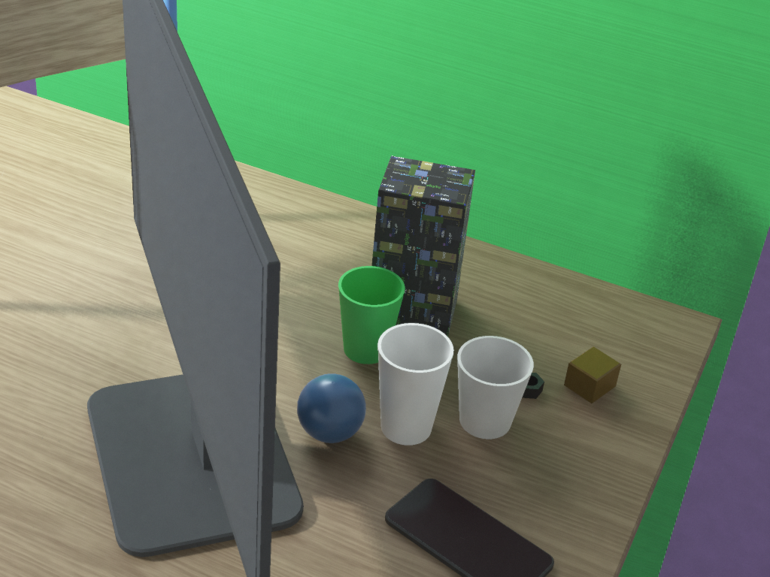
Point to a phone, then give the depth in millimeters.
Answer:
(465, 535), 1151 millimeters

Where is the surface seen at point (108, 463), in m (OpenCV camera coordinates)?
(-0.256, 0.163, 1.184)

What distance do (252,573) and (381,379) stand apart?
30.2cm

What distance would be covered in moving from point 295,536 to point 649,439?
0.378 m

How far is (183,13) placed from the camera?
179.9 centimetres

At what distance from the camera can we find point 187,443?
1.213 meters

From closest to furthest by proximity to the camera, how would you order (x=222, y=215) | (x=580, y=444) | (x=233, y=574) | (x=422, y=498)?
(x=222, y=215), (x=233, y=574), (x=422, y=498), (x=580, y=444)

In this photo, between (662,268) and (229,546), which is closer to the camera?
(229,546)

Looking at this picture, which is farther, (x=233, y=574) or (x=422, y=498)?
(x=422, y=498)

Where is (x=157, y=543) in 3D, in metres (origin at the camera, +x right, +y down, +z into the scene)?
(-0.199, 0.223, 1.114)

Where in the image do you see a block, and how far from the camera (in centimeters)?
(592, 374), 130.1 centimeters

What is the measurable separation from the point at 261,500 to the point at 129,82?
511mm

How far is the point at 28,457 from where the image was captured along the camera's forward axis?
1.197 m

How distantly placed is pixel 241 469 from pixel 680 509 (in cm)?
150.1

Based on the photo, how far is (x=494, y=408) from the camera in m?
1.229

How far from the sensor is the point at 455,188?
129.9cm

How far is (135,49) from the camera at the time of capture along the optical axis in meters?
1.154

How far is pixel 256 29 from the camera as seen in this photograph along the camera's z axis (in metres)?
1.761

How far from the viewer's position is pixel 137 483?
1.168m
